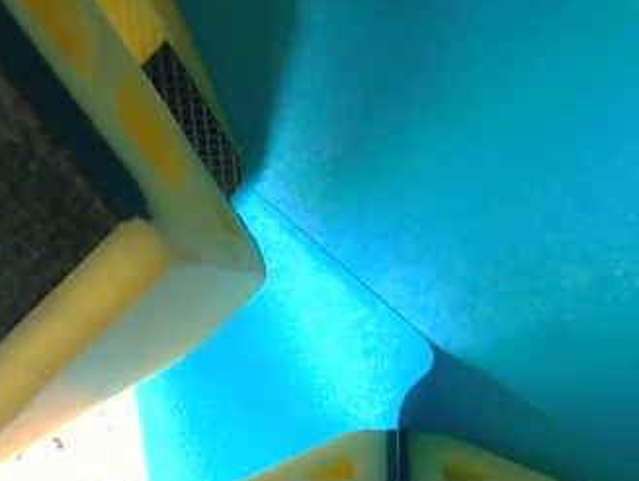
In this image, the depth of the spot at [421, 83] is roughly 87 millimetres.
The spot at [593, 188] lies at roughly 78 millimetres from the camera.
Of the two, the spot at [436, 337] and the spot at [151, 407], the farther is the spot at [151, 407].
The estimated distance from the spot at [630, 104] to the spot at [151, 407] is 82 millimetres.
